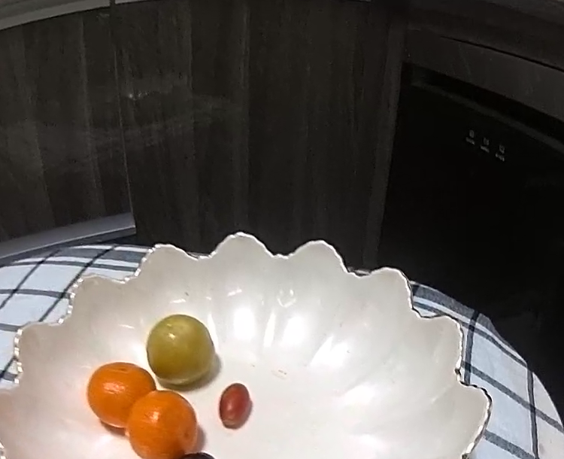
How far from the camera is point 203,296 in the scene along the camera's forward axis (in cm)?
35.0

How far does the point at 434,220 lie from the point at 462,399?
0.448 meters

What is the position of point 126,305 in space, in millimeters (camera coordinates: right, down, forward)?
(-116, 53, 329)

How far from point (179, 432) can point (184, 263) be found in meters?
0.145

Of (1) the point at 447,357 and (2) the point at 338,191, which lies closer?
(1) the point at 447,357

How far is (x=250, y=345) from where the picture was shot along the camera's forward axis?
0.337 meters

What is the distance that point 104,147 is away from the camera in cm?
61.4

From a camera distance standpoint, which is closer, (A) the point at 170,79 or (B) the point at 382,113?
(A) the point at 170,79

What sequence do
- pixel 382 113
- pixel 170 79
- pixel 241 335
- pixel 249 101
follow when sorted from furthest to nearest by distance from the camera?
pixel 382 113 → pixel 249 101 → pixel 170 79 → pixel 241 335

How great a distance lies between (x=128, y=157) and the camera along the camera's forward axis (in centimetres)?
63.4

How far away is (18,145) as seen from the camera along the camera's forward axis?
563 mm

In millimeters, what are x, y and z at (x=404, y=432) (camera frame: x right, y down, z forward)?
(74, 118, 249)

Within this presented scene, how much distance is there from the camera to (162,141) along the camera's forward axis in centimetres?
63.9

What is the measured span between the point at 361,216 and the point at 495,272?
0.315 m

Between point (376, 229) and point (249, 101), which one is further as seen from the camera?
point (376, 229)

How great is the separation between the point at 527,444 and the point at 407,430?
9.7 cm

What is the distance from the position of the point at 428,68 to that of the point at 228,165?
320 millimetres

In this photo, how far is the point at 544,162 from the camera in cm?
43.3

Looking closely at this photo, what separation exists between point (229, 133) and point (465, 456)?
56.3 cm

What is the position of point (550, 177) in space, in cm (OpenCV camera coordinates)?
(27.5, -7.0, 42.8)

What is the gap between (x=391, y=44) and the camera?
66.7 cm

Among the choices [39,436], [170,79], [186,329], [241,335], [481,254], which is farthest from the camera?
[170,79]

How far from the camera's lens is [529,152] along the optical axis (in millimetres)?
452
